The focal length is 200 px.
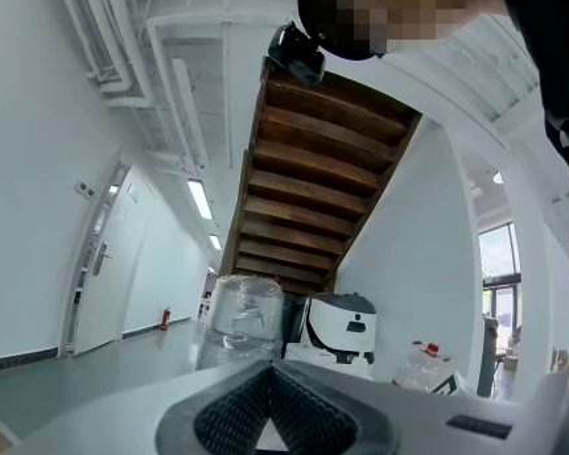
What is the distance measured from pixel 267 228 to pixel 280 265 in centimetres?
55.5

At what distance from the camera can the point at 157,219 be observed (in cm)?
258.9

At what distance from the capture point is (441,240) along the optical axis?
1109 millimetres

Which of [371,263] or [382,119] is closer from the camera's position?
[382,119]

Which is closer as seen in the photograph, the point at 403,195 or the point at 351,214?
the point at 403,195

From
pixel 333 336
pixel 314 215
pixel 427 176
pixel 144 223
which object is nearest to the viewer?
pixel 333 336

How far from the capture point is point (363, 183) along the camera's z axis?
1743 mm

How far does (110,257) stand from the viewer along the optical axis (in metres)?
1.613

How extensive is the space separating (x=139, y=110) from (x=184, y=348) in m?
3.156

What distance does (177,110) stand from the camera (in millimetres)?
1492

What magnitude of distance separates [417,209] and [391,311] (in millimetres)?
796

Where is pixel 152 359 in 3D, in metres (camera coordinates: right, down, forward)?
(-1.535, 1.483, 1.698)

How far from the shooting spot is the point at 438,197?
1.221 metres

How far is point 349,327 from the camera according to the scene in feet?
4.035

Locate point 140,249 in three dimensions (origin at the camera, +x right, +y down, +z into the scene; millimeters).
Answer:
(-1864, 233, 2219)

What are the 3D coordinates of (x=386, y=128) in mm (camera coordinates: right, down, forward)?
(817, -820, 1506)

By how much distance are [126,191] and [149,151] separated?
629 mm

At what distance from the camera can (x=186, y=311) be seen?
3.611 m

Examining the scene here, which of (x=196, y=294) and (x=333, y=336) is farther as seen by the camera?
(x=196, y=294)

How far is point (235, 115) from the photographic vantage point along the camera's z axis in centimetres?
161.4

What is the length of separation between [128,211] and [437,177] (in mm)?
2844

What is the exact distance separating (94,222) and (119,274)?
73.4 centimetres

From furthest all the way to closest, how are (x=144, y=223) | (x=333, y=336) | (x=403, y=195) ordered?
(x=144, y=223)
(x=403, y=195)
(x=333, y=336)
